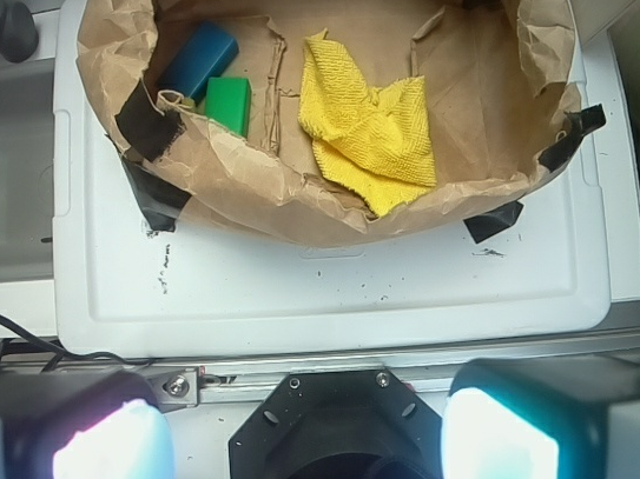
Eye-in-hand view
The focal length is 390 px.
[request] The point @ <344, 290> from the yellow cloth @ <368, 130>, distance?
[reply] Approximately 11.1 centimeters
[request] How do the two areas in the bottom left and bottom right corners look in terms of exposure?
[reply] Overexposed and glowing
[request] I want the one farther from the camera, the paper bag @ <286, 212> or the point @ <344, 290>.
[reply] The point @ <344, 290>
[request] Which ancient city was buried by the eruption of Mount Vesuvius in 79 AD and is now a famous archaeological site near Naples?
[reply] The city was Pompeii.
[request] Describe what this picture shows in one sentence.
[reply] An open brown paper container held down with black tape on a white plastic lid or tray holds a yellow cloth and blue and green blocks, with parts of a gripper visible at the bottom.
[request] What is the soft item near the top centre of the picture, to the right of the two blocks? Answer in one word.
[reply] Cloth
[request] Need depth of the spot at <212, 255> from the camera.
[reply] Approximately 27.7 centimeters
